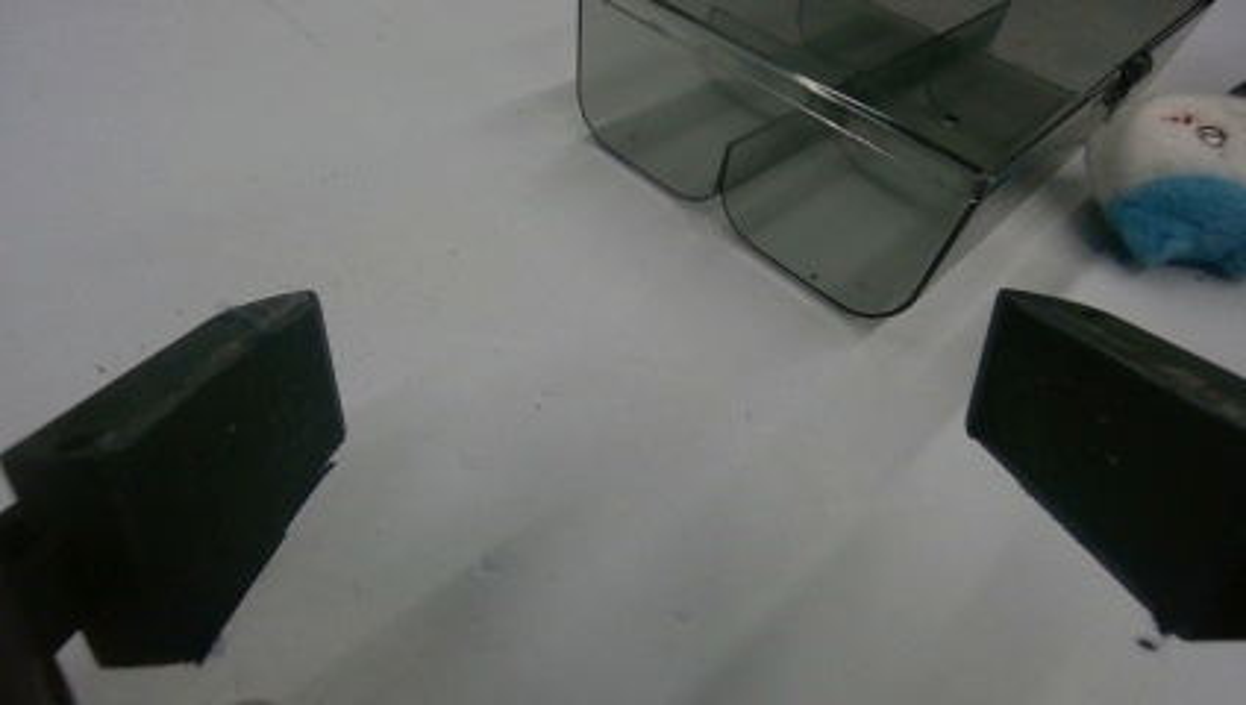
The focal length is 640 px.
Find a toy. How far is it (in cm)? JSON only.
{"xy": [1176, 177], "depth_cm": 18.3}
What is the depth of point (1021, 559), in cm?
12.6
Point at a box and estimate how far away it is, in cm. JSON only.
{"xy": [886, 133], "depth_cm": 12.5}
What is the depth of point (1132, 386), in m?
0.060
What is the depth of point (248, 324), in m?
0.066
